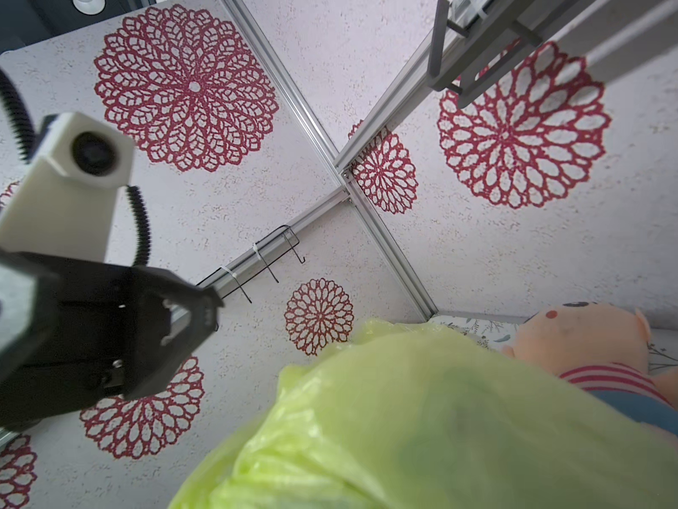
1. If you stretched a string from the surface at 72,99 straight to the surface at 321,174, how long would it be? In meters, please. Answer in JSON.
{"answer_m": 0.532}
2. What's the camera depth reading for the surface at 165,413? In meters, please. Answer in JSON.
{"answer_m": 0.557}
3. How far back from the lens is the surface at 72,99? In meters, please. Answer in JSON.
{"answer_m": 0.555}
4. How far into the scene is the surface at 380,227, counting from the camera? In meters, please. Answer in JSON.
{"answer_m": 0.731}
